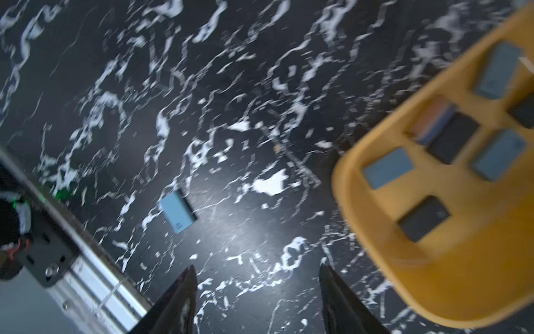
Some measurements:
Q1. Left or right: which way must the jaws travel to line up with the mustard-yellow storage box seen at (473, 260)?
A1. right

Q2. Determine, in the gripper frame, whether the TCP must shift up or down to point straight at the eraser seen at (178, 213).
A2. down

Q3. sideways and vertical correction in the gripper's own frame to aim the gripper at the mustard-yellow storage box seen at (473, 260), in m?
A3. 0.20 meters to the right, 0.06 meters down

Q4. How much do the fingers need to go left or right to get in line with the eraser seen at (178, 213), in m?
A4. 0.10 meters to the left

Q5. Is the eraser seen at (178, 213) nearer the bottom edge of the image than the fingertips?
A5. no

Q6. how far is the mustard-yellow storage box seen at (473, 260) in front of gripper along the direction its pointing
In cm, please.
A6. around 6 centimeters

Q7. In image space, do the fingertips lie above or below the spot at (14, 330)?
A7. above

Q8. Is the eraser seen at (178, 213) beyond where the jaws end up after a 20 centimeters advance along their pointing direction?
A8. no

